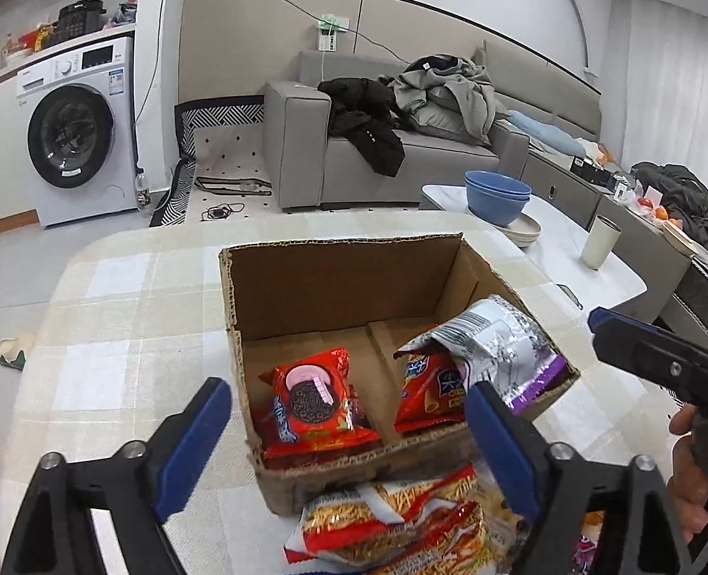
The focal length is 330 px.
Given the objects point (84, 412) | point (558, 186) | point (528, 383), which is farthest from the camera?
point (558, 186)

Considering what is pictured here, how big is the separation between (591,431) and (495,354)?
200 millimetres

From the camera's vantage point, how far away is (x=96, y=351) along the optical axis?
29.7cm

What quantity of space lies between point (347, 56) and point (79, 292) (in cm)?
209.2

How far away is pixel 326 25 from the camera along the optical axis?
64.45 inches

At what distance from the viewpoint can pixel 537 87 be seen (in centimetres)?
249.0

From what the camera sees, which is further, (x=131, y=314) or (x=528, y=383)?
(x=131, y=314)

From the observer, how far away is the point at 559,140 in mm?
2309

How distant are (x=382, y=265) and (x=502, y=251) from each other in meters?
0.337

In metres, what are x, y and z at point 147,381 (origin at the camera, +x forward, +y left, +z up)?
(0.286, 0.216, -0.097)

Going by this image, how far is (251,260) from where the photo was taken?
0.252m

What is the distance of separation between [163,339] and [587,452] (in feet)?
1.524

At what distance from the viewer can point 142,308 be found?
0.363 m

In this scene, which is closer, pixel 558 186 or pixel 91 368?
pixel 91 368

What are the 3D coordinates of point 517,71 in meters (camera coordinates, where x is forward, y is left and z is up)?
(2.335, -1.545, 2.048)

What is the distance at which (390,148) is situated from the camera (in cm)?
144.0

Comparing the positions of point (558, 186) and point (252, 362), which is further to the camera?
point (558, 186)

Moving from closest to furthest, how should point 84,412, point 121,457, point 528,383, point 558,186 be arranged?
point 121,457, point 528,383, point 84,412, point 558,186

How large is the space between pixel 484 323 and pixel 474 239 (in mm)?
410

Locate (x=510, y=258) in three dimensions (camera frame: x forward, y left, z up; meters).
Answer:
(0.516, -0.268, 0.051)

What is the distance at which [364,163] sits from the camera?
150.8cm

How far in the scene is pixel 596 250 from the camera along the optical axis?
89.1 centimetres

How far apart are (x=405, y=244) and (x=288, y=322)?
0.129 metres
